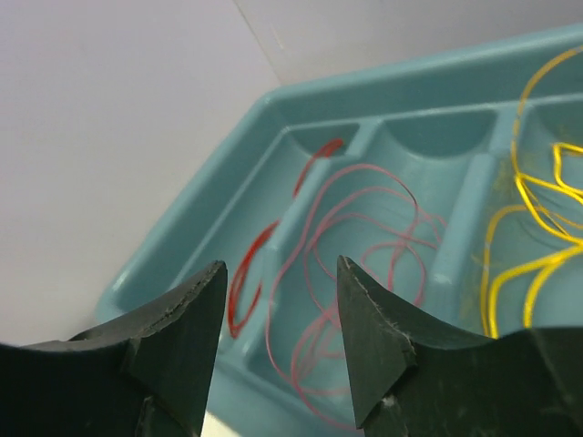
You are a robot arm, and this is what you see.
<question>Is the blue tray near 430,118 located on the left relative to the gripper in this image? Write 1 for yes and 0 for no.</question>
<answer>0</answer>
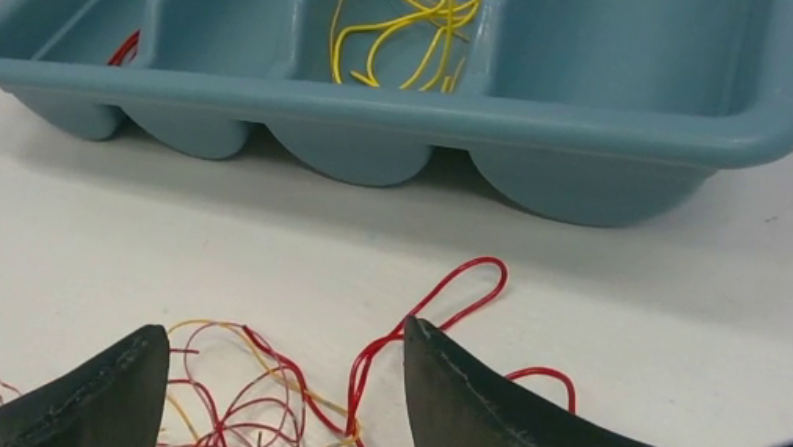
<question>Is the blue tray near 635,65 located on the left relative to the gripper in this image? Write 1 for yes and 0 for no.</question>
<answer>0</answer>
